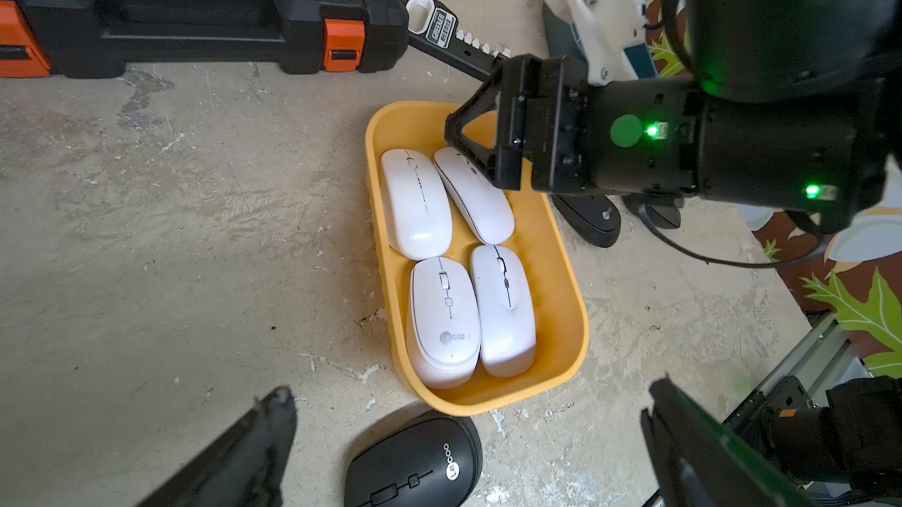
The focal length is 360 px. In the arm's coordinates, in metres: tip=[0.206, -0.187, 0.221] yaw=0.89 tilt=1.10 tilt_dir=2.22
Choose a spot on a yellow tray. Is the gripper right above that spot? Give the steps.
Yellow tray: at (565, 310)
Where the gripper would land: (353, 435)
Error right in the picture ≈ 0.149 m
Error up in the picture ≈ 0.085 m
Picture right, in the arm's axes = (cos(yaw), sin(yaw)) = (cos(0.89), sin(0.89)) = (0.629, 0.777)
Picture up, in the arm's axes = (-sin(yaw), cos(yaw)) = (-0.777, 0.629)
Move = error right · picture right + error up · picture up = 0.149 · (0.629, 0.777) + 0.085 · (-0.777, 0.629) = (0.028, 0.169) m
New position = tip + move = (0.206, -0.187) + (0.028, 0.169) = (0.234, -0.018) m
Length of the move = √(0.028² + 0.169²) = 0.171 m
Lined up (within 0.02 m)? 0.171 ≥ 0.02, so no
